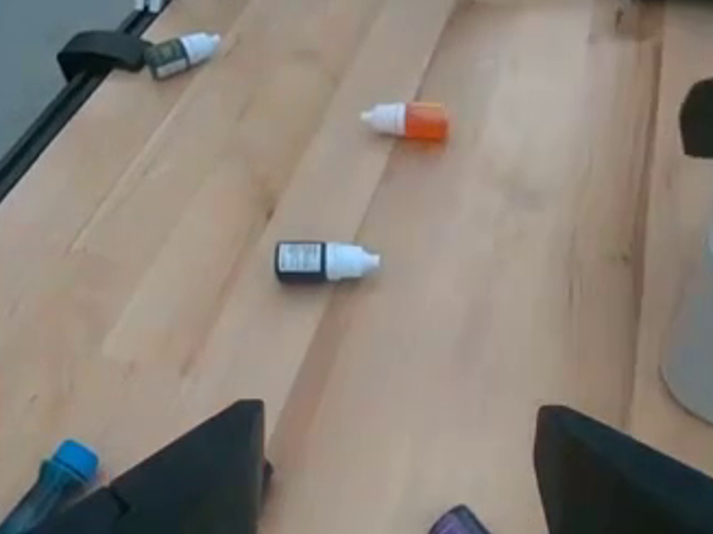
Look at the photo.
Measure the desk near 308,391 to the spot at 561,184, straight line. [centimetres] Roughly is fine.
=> 18 cm
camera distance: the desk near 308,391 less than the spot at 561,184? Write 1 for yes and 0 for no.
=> 1
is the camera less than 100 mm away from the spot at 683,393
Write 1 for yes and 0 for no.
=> 0
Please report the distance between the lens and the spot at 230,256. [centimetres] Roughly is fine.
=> 35 cm
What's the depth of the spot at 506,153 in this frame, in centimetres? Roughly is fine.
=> 40 cm
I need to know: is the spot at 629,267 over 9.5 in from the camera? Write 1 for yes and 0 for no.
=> 1
